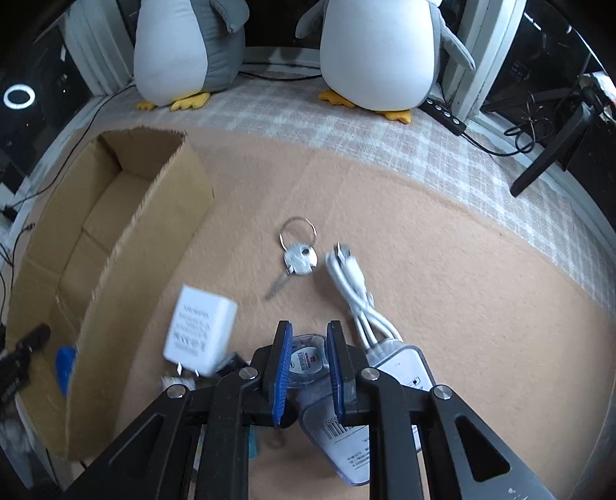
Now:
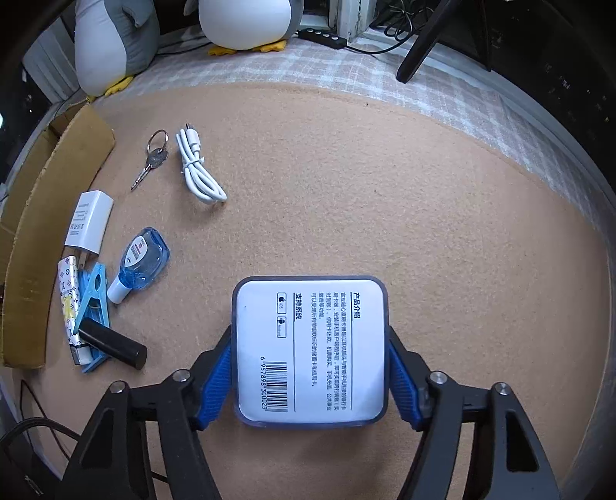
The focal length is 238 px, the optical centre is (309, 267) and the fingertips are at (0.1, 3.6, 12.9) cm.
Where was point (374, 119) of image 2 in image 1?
[505, 256]
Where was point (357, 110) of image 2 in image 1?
[494, 243]
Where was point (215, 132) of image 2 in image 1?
[376, 245]
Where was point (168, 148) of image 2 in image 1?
[316, 249]
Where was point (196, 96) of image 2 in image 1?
[331, 170]
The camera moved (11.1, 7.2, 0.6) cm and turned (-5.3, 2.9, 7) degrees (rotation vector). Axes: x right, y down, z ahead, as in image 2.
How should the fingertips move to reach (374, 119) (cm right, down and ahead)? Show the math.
Same point in image 1: (505, 256)
Lens distortion: too large to triangulate
Depth by eye ≈ 15.8 cm
Right of the camera ≈ 5.2 cm
Down from the camera ≈ -11.7 cm
Offset = (right, down, depth) - fingertips = (5.2, -11.7, 15.8) - (0.1, 3.6, 12.9) = (5.1, -15.3, 2.9) cm
Between the fingers? no
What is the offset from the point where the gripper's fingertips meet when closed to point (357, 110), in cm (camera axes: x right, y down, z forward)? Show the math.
Same point in image 1: (494, 243)
Lens distortion: too large to triangulate
Depth by eye ≈ 16.0 cm
Right of the camera ≈ 3.9 cm
Down from the camera ≈ -12.7 cm
Offset = (right, down, depth) - fingertips = (3.9, -12.7, 16.0) - (0.1, 3.6, 12.9) = (3.8, -16.3, 3.1) cm
Between the fingers? no
